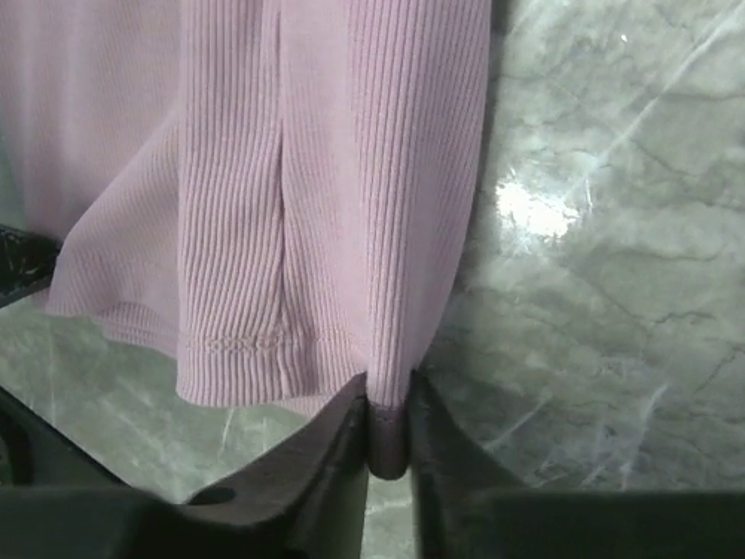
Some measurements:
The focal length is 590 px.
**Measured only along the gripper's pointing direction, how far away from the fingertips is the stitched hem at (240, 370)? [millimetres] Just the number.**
6

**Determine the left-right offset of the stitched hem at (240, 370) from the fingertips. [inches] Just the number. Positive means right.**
-1.6

